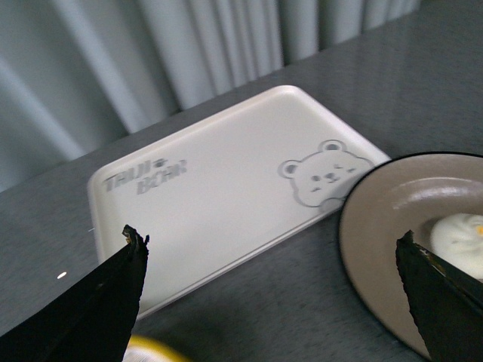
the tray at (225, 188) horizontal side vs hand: left
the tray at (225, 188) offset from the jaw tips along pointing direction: 11.6 inches
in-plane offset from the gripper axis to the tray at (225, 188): left 1.2 inches and down 5.9 inches
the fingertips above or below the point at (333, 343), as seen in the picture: above
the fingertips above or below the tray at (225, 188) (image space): below
